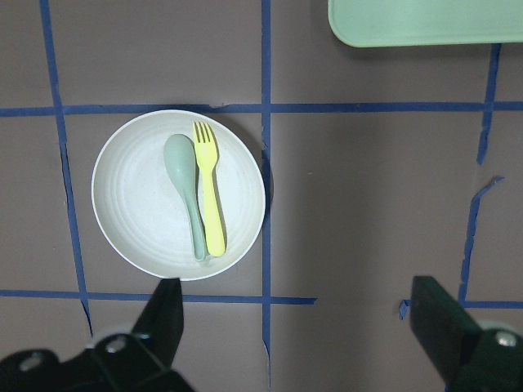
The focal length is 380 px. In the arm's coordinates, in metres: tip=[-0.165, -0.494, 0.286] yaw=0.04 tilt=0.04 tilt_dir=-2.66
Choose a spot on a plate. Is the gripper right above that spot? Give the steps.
Plate: pixel (140, 212)
Going straight down, the gripper lands at: (293, 172)
Error right in the picture ~ -0.184 m
Error up in the picture ~ -0.049 m
Picture right, in the arm's axes = (cos(yaw), sin(yaw)) = (cos(0.04), sin(0.04)) = (0.999, 0.040)
Picture up, in the arm's axes = (-sin(yaw), cos(yaw)) = (-0.040, 0.999)
Move = error right * picture right + error up * picture up = -0.184 * (0.999, 0.040) + (-0.049) * (-0.040, 0.999) = (-0.182, -0.056) m
New position = tip + move = (-0.165, -0.494) + (-0.182, -0.056) = (-0.347, -0.550) m
Length of the move = sqrt((-0.182)**2 + (-0.056)**2) = 0.190 m
Lined up (within 0.02 m)? 0.190 >= 0.02, so no
